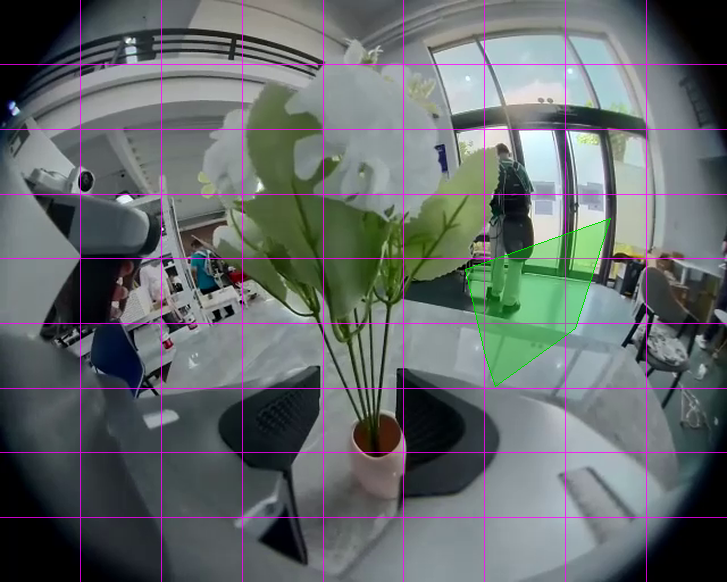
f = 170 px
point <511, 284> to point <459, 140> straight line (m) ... 2.470
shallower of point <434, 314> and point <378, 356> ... point <378, 356>
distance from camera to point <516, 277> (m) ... 1.346
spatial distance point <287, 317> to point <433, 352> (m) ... 0.453
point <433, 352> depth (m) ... 0.324
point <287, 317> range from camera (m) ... 0.544
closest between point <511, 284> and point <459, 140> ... point <511, 284>
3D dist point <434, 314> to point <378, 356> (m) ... 0.198
